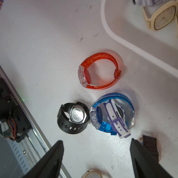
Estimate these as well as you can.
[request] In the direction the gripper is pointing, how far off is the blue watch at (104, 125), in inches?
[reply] roughly 2.6 in
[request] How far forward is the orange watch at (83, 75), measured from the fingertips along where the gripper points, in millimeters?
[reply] roughly 106 mm
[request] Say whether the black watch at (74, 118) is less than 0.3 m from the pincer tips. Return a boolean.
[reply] true
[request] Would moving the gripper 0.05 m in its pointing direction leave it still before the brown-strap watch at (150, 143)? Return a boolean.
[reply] false
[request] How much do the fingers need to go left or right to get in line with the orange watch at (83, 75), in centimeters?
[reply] left: 2.8 cm
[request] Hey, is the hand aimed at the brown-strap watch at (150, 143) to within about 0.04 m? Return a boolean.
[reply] false
